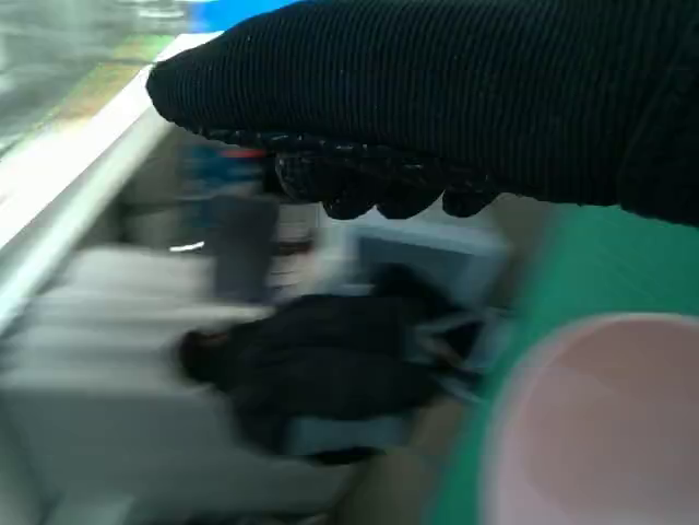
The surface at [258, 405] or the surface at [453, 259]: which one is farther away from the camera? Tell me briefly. The farther one is the surface at [453, 259].
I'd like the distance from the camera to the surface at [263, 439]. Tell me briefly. Around 1.37 m.
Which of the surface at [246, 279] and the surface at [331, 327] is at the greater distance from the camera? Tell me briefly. That would be the surface at [246, 279].
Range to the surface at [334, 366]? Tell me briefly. 1.28 m from the camera.
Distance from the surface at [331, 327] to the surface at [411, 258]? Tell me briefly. Estimated: 0.77 m.
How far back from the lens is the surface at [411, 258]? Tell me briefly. About 2.03 m from the camera.
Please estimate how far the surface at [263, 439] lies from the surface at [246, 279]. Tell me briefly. They're about 1.10 m apart.
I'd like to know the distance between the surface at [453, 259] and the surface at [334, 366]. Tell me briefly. Just about 1.00 m.
